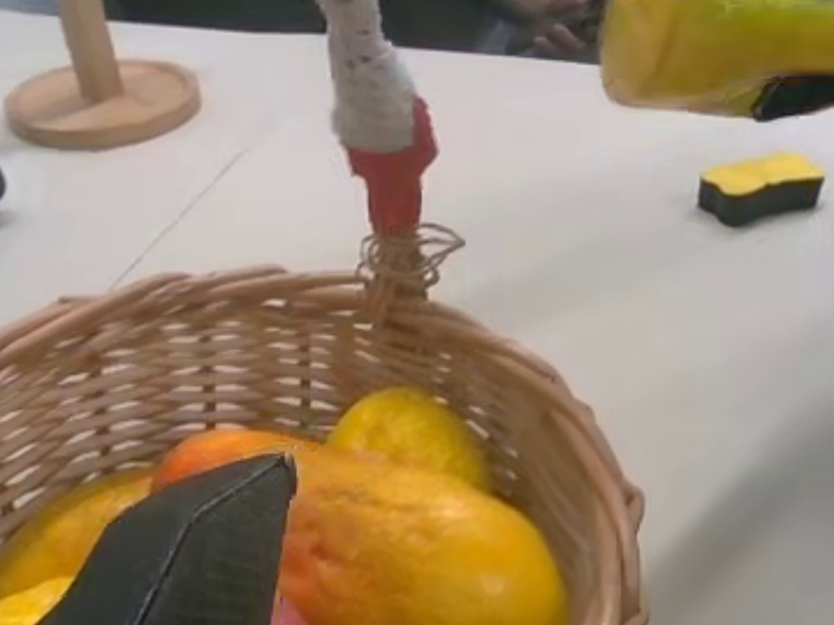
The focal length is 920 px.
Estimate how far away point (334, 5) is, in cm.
20.3
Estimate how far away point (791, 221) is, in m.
0.540
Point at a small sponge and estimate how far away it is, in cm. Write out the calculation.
Pixel: (758, 188)
Endpoints: (698, 204), (821, 173)
Size in pixels = sqrt((821 - 698)**2 + (204 - 173)**2) = 127 px
Real size ~ 7.6 cm
Depth = focal length * real size / size in pixels = 920 * 7.6 / 127 = 55.1 cm
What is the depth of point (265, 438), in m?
0.249
